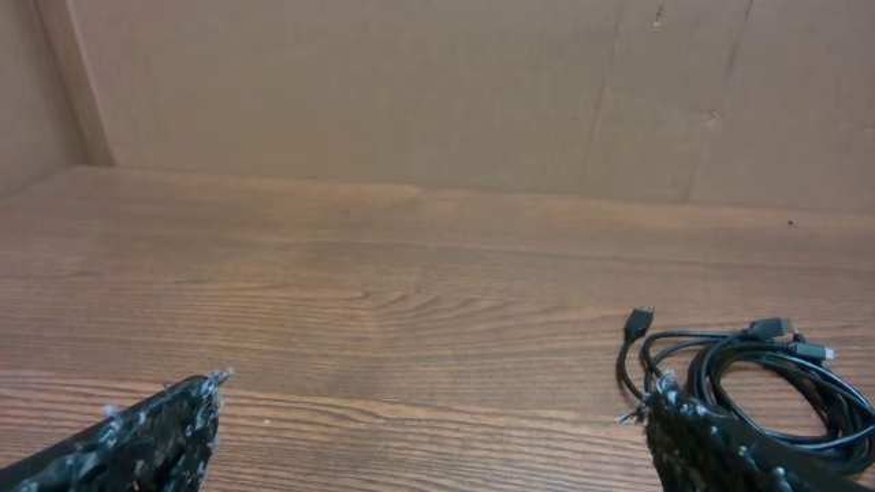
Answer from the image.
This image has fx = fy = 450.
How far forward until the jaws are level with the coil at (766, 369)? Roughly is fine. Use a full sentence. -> To be level with the coil at (766, 369), the gripper must still advance 0.19 meters.
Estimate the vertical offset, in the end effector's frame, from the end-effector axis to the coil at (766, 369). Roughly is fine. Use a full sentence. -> In the end effector's frame, the vertical correction needed to align with the coil at (766, 369) is 0.16 meters down.
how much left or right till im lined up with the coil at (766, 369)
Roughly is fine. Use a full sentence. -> The sideways correction needed to align the end effector with the coil at (766, 369) is 0.25 meters right.
